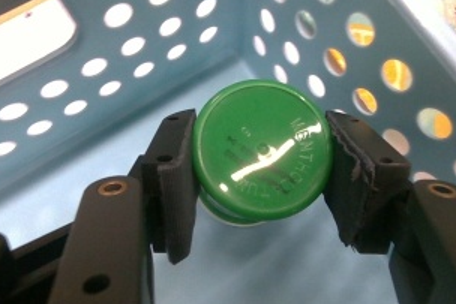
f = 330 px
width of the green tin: 4 cm
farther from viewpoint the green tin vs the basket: The basket
